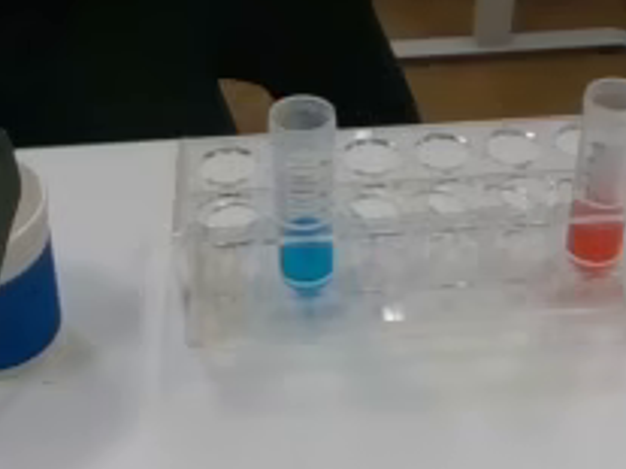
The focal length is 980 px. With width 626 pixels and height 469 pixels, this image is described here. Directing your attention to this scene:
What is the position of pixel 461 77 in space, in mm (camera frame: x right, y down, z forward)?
(297, -315, 1951)

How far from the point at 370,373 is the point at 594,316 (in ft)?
0.401

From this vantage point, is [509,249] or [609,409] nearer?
[609,409]

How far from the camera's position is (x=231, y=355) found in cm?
49.3

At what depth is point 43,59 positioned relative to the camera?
94.1 centimetres

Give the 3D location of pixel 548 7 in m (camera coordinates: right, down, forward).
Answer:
(0.522, -0.502, 2.146)

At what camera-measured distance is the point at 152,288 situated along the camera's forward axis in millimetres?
529

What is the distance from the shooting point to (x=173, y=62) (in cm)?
102.9

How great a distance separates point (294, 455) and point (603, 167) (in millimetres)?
196

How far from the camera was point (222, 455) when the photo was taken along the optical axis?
0.450 meters

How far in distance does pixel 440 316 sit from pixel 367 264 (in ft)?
0.151

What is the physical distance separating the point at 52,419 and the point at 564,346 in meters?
0.253

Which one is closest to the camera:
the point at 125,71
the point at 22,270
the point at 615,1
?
the point at 22,270

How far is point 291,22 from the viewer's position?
1.250 m

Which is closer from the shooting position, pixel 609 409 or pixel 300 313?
pixel 609 409

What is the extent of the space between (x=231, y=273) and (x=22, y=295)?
11.2 centimetres

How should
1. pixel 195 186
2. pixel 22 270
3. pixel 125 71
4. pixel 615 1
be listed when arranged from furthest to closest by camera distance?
pixel 615 1 → pixel 125 71 → pixel 195 186 → pixel 22 270

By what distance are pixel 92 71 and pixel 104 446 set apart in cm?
57.7

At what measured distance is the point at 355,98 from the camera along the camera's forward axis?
1.368 m

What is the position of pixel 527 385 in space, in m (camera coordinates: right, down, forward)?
(0.104, 0.073, 0.475)

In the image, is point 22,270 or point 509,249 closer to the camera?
point 22,270

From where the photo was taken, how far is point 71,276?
53.7cm

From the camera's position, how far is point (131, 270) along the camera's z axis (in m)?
0.539
